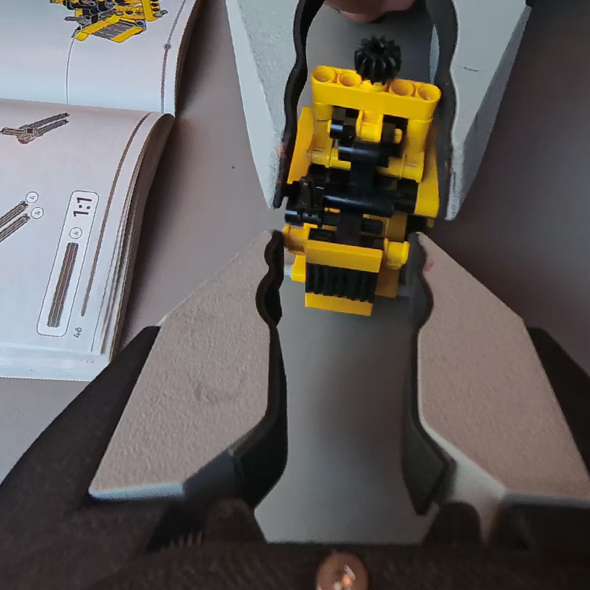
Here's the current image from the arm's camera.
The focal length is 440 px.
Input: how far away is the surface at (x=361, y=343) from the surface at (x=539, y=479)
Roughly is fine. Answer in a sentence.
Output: The 3D distance between the surface at (x=539, y=479) and the surface at (x=361, y=343) comes to 10 centimeters.
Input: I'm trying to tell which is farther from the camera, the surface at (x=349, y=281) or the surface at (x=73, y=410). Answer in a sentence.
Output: Of the surface at (x=349, y=281) and the surface at (x=73, y=410), the camera is farther from the surface at (x=349, y=281).
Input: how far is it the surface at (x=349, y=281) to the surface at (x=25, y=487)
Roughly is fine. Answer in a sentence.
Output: The Euclidean distance from the surface at (x=349, y=281) to the surface at (x=25, y=487) measures 10 centimeters.
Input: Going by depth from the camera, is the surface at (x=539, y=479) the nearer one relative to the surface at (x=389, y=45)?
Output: Yes.
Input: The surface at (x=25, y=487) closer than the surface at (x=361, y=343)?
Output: Yes.
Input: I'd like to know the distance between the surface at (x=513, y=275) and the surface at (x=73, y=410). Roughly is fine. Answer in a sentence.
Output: The surface at (x=73, y=410) lies at a distance from the surface at (x=513, y=275) of about 16 centimeters.
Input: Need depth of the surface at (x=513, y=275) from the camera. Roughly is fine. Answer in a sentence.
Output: From the lens, the surface at (x=513, y=275) is about 17 centimeters away.
